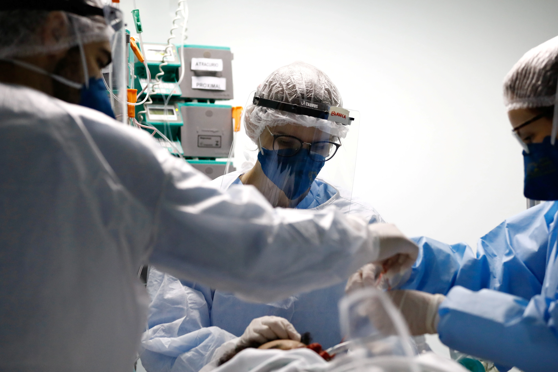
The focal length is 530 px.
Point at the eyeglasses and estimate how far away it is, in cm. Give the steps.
Pixel: (297, 145)
Edge pixels: (272, 143), (336, 152)
Size in the image = √((336 − 272)² + (152 − 143)²) = 65 px
True size ≈ 11.7 cm
Distance = focal length × true size / size in the image = 530 × 11.7 / 65 = 95.4 cm
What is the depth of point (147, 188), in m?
0.580
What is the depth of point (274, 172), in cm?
96.7
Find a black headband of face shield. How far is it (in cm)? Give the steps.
Pixel: (295, 108)
Edge pixels: (253, 101), (354, 118)
Size in the image = √((354 − 253)² + (118 − 101)²) = 102 px
True size ≈ 18.3 cm
Distance = focal length × true size / size in the image = 530 × 18.3 / 102 = 95.1 cm
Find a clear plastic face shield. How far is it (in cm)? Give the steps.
Pixel: (295, 151)
Edge pixels: (232, 147), (356, 155)
Size in the image = √((356 − 232)² + (155 − 147)²) = 124 px
True size ≈ 22.6 cm
Distance = focal length × true size / size in the image = 530 × 22.6 / 124 = 96.6 cm
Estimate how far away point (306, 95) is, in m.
0.967
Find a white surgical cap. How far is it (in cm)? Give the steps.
Pixel: (292, 93)
Edge pixels: (244, 110), (337, 90)
Size in the image = √((337 − 244)² + (110 − 90)²) = 95 px
True size ≈ 17.5 cm
Distance = focal length × true size / size in the image = 530 × 17.5 / 95 = 97.6 cm
